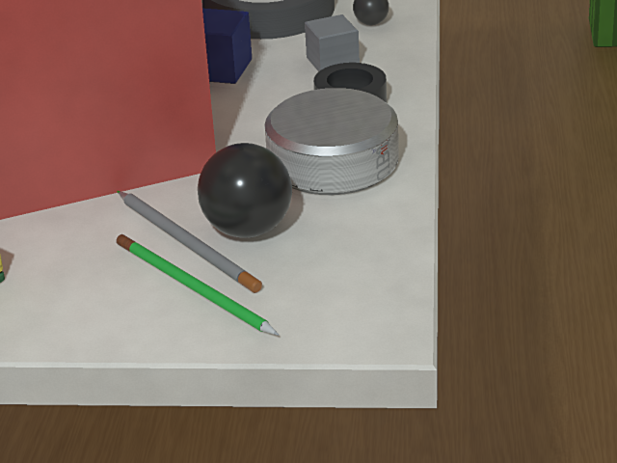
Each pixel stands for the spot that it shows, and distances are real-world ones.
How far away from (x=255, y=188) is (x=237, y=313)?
80 millimetres

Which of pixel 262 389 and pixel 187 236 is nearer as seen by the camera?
pixel 262 389

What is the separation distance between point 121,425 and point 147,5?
1.262m

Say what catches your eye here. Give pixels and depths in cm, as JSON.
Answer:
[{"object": "pen", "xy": [192, 242], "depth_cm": 91.3}]

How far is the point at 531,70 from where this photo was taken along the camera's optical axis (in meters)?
2.920

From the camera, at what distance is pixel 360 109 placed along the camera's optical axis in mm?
982

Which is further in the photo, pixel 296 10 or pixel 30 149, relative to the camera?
pixel 296 10

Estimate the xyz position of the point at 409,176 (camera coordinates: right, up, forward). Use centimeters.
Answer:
(6.4, 3.5, 97.8)

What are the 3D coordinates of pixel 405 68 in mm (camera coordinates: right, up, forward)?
(70, 117, 1102)

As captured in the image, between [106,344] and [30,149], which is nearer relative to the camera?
[106,344]

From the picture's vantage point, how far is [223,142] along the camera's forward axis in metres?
1.027

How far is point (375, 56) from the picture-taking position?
3.679 ft

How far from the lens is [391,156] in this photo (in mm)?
970

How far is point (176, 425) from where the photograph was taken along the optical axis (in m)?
2.100

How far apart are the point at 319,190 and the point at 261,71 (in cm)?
18.1

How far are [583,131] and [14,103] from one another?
1.916 meters

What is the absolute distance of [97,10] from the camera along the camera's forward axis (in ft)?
2.989

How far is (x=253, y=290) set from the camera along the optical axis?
0.875 m
